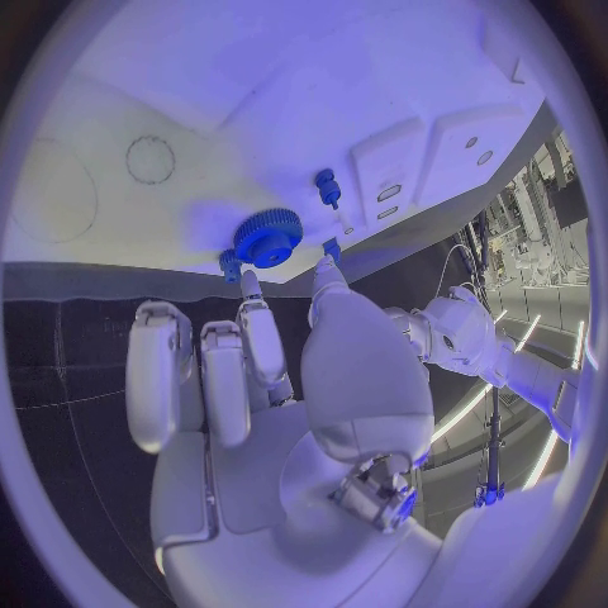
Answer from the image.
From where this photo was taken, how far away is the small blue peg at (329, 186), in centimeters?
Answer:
I'd say 10.2 cm.
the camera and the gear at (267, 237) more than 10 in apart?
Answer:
No
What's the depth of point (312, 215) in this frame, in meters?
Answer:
I'd estimate 0.150 m.
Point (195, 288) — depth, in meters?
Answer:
About 0.198 m from the camera.
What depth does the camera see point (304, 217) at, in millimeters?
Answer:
Estimated at 147 mm.
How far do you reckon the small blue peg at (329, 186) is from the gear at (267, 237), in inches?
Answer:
It comes to 2.2 in.
